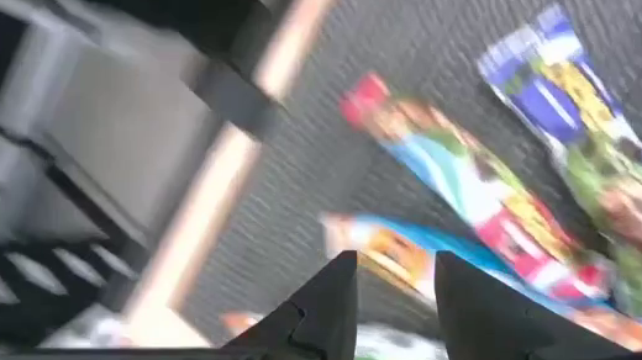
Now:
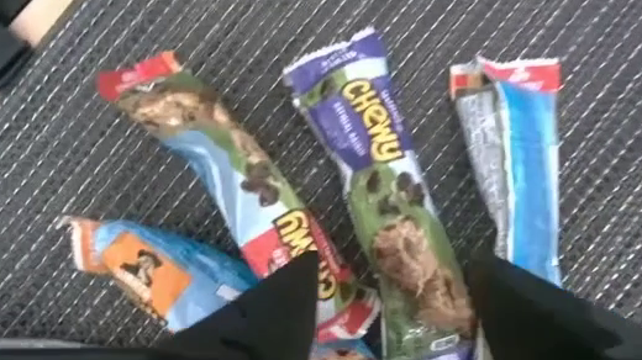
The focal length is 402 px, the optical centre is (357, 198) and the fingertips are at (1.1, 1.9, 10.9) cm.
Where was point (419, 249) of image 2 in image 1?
out of view
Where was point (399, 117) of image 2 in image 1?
[604, 85]
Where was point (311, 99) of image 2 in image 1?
[512, 87]
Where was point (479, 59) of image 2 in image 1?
out of view
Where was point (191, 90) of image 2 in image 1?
[410, 103]
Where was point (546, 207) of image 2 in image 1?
out of view
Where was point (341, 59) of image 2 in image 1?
[530, 43]
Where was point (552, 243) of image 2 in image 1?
out of view
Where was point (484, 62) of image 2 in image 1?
out of view
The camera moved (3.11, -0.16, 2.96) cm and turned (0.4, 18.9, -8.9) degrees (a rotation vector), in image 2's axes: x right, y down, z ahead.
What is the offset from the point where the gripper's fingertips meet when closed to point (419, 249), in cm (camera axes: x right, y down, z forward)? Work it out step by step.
Match in image 1: out of view, so can't triangulate
Estimated depth ~ 14.1 cm
Right of the camera = (x - centre x) * depth / focal length = (419 - 357) * 14.1 / 402 = 2.2 cm
Down from the camera = (y - centre y) * depth / focal length = (249 - 198) * 14.1 / 402 = 1.8 cm
Offset = (right, down, depth) - fingertips = (2.2, 1.8, 14.1) - (1.1, 1.9, 10.9) = (1.1, -0.1, 3.2) cm
Would closing now pinch that exact spot? no
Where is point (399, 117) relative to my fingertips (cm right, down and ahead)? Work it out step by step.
Match in image 1: (604, 85)
Lens distortion: small
With the camera's turn undone = (604, 85) rotated by (-0.4, -18.9, 8.9) degrees = (459, 128)
Parallax in x = 459 - 399 = 60 px
Pixels from centre = 459 - 357 = 102 px
Depth = (focal length * move right - pixels from centre * move ahead) / parallax = (402 * 3.11 - 102 * 2.96) / 60 = (1250.22 - 301.92) / 60 = 948.3 / 60 = 15.8 cm
Right of the camera = (x - centre x) * depth / focal length = (399 - 357) * 15.8 / 402 = 1.7 cm
Down from the camera = (y - centre y) * depth / focal length = (117 - 198) * 15.8 / 402 = -3.2 cm
Offset = (right, down, depth) - fingertips = (1.7, -3.2, 15.8) - (1.1, 1.9, 10.9) = (0.6, -5.1, 4.9) cm
Would closing now pinch that exact spot? no
